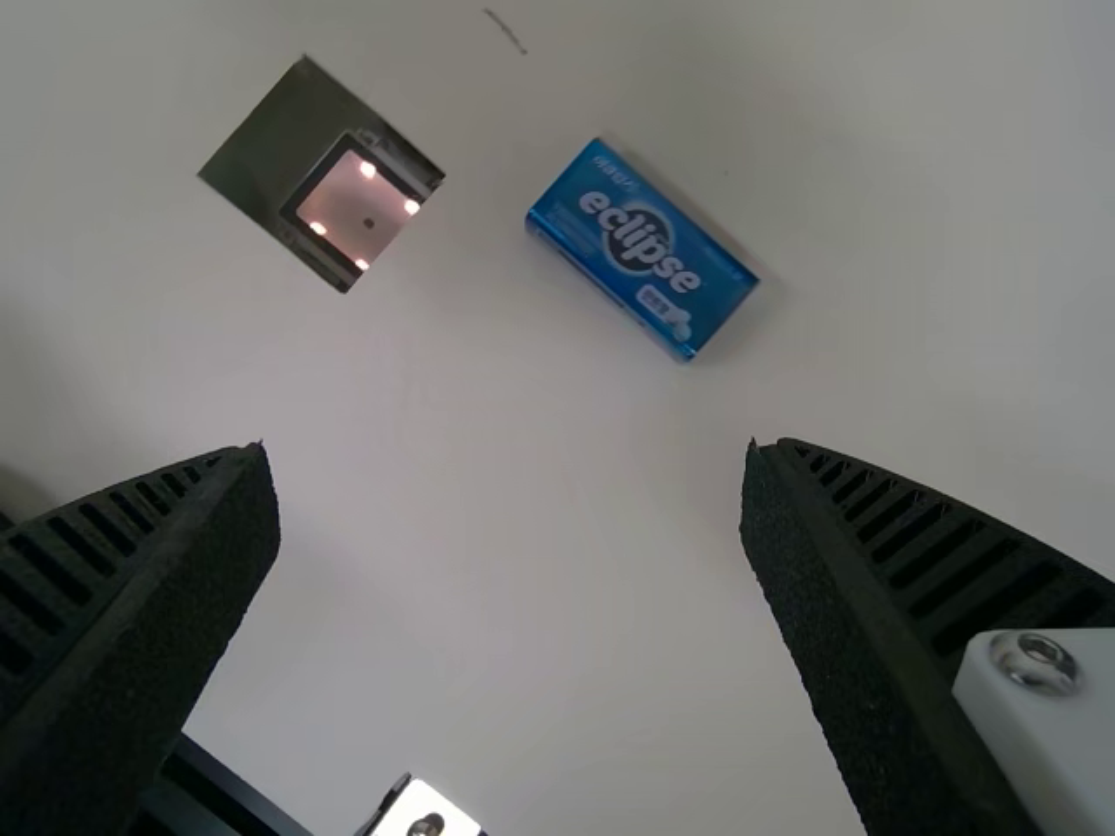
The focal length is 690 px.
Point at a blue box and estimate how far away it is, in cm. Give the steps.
Location: (601, 216)
Edge pixels: (558, 178), (721, 321)
Size in pixels = √((721 - 558)² + (321 - 178)²) = 217 px
Real size ≈ 7.5 cm
Depth = focal length · real size / size in pixels = 690 · 7.5 / 217 = 23.8 cm
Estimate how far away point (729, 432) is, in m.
0.255
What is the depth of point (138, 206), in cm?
24.6
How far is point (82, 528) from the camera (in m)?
0.084
